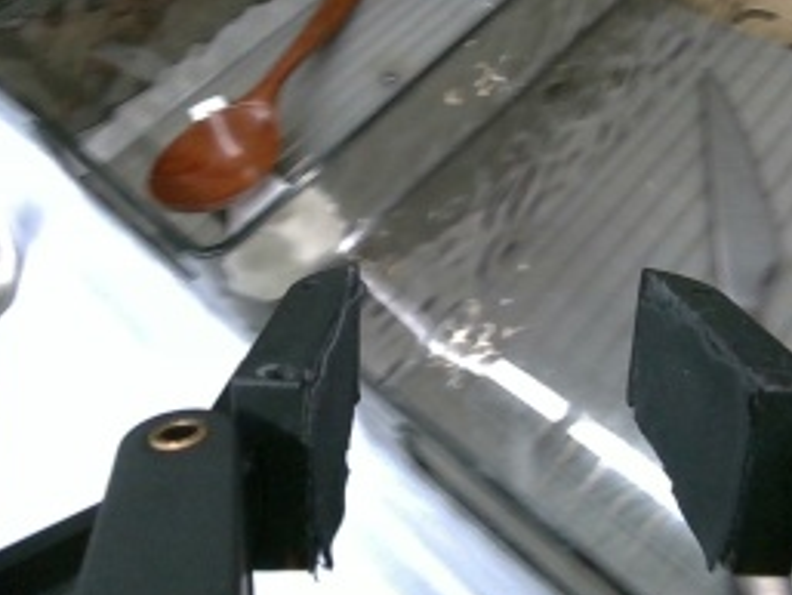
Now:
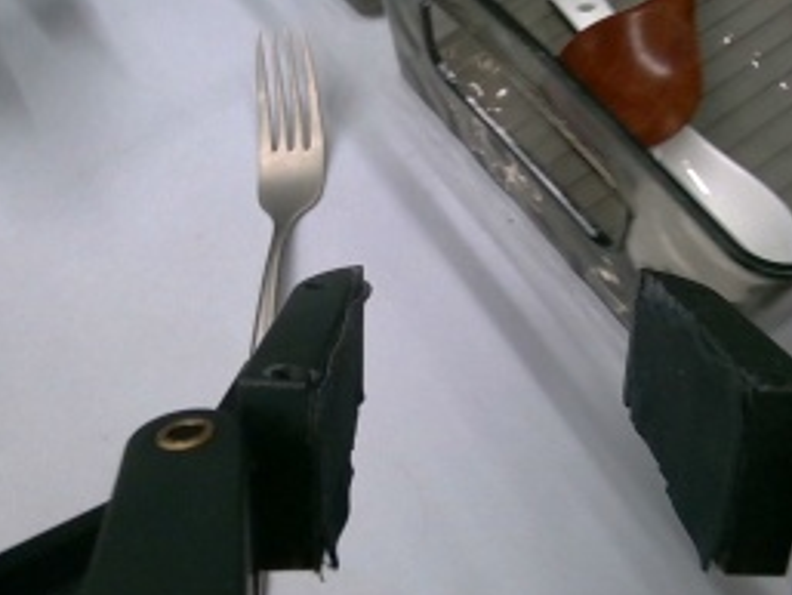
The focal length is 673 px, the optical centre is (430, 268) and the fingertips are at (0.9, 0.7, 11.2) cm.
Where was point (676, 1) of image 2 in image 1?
[262, 95]
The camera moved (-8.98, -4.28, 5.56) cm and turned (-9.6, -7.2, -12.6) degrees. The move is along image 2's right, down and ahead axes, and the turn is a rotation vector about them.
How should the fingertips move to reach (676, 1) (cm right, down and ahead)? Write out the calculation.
Same point in image 1: (262, 95)
Lens distortion: small
Corrected for the turn = (262, 95) rotated by (9.6, 7.2, 12.6) degrees = (397, -52)
Shift in x = 397 - 676 = -279 px
Pixels from centre = 397 - 430 = -33 px
Depth = (focal length · move right - pixels from centre · move ahead) / shift = (673 · (-8.98) - (-33) · 5.56) / (-279) = (-6043.54 - (-183.48)) / (-279) = -5860.06 / (-279) = 21.0 cm
Right of the camera = (x - centre x) · depth / focal length = (676 - 430) · 21.0 / 673 = 7.7 cm
Down from the camera = (y - centre y) · depth / focal length = (1 - 268) · 21.0 / 673 = -8.3 cm
Offset = (right, down, depth) - fingertips = (7.7, -8.3, 21.0) - (0.9, 0.7, 11.2) = (6.8, -9.0, 9.8) cm
Between the fingers? no
